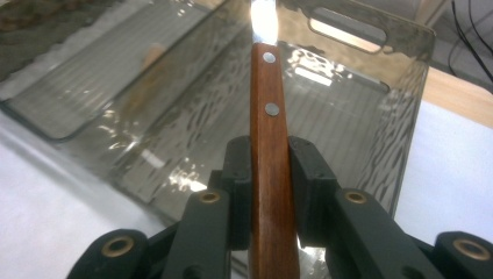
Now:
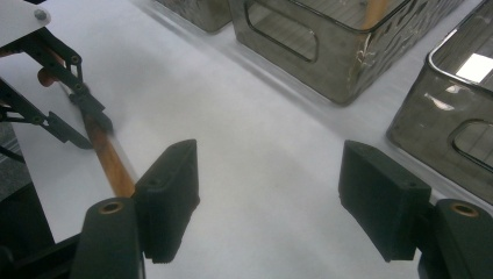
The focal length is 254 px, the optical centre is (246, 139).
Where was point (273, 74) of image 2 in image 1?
[42, 152]
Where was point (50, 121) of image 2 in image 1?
moved
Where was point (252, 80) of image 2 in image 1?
[15, 162]
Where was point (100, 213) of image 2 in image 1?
on the gripper
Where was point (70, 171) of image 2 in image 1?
out of view
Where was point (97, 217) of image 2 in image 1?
on the gripper
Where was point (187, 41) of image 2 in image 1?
out of view
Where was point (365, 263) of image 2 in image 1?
out of view
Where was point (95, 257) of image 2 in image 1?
on the gripper
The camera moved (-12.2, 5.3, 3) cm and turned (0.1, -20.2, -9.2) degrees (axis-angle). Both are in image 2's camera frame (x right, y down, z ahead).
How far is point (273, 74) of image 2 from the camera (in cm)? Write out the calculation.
In image 1: (42, 152)
Lens distortion: small
With the camera's turn undone = (42, 152) rotated by (-0.1, 20.2, 9.2) degrees = (161, 130)
Disparity in x = 161 - 273 = -112 px
Pixels from centre = 161 - 246 = -85 px
Depth = (focal length * move right - pixels from centre * move ahead) / disparity = (254 * (-12.2) - (-85) * 3) / (-112) = (-3098.8 - (-255)) / (-112) = -2843.8 / (-112) = 25.4 cm
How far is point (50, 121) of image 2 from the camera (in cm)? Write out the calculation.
In image 1: it moved, so can't triangulate
Depth by eye ~ 20.5 cm
